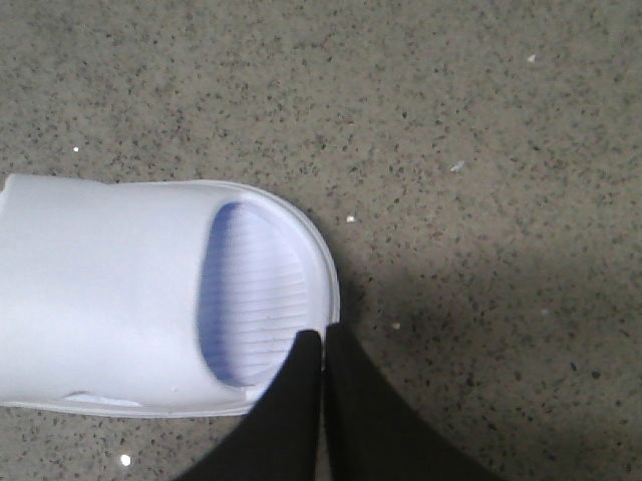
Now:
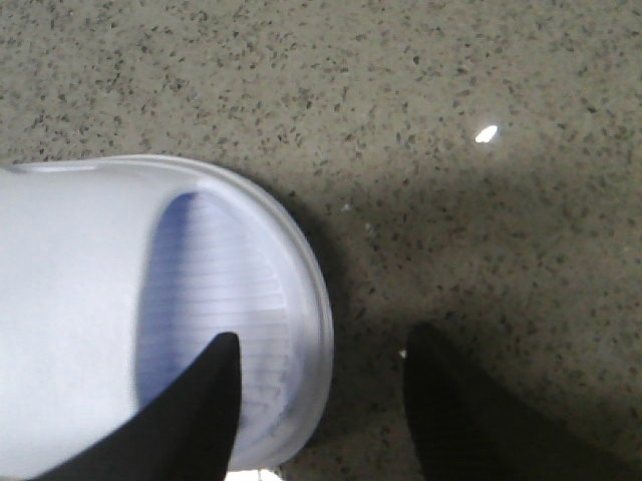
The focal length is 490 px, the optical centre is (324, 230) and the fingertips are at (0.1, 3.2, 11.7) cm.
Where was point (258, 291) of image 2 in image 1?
[283, 272]
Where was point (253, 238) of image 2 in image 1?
[280, 234]
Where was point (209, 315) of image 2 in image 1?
[245, 292]
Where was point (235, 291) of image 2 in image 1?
[265, 274]
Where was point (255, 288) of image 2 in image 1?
[280, 270]
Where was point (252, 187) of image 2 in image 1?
[281, 200]
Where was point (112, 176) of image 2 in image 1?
[180, 190]
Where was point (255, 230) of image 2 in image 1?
[282, 228]
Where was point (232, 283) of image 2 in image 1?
[263, 268]
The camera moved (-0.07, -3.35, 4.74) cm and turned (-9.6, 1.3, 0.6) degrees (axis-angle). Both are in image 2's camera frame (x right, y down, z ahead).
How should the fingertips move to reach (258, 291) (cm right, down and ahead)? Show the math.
Match in image 1: (283, 272)
Lens distortion: small
Corrected for the turn = (283, 272) rotated by (9.6, -1.3, -0.6) degrees = (272, 190)
Disparity in y = 190 - 291 = -101 px
Pixels from centre = 190 - 230 = -40 px
Depth = (focal length * move down - pixels from centre * move ahead) / disparity = (490 * (-3.35) - (-40) * 4.74) / (-101) = (-1641.5 - (-189.6)) / (-101) = -1451.9 / (-101) = 14.4 cm
Right of the camera = (x - centre x) * depth / focal length = (258 - 324) * 14.4 / 490 = -1.9 cm
Down from the camera = (y - centre y) * depth / focal length = (291 - 230) * 14.4 / 490 = 1.8 cm
From the fingertips = (right, down, depth) - fingertips = (-1.9, 1.8, 14.4) - (0.1, 3.2, 11.7) = (-2.0, -1.4, 2.7) cm
If I closed now, would that point be between the fingertips? no
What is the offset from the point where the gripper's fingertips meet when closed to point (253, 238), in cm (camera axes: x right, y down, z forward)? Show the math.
Match in image 1: (280, 234)
Lens distortion: small
Corrected for the turn = (280, 234) rotated by (9.6, -1.3, -0.6) degrees = (268, 152)
Disparity in y = 152 - 238 = -86 px
Pixels from centre = 152 - 230 = -78 px
Depth = (focal length * move down - pixels from centre * move ahead) / disparity = (490 * (-3.35) - (-78) * 4.74) / (-86) = (-1641.5 - (-369.72)) / (-86) = -1271.78 / (-86) = 14.8 cm
Right of the camera = (x - centre x) * depth / focal length = (253 - 324) * 14.8 / 490 = -2.1 cm
Down from the camera = (y - centre y) * depth / focal length = (238 - 230) * 14.8 / 490 = 0.2 cm
From the fingertips = (right, down, depth) - fingertips = (-2.1, 0.2, 14.8) - (0.1, 3.2, 11.7) = (-2.2, -3.0, 3.1) cm
If I closed now, would that point be between the fingertips? no
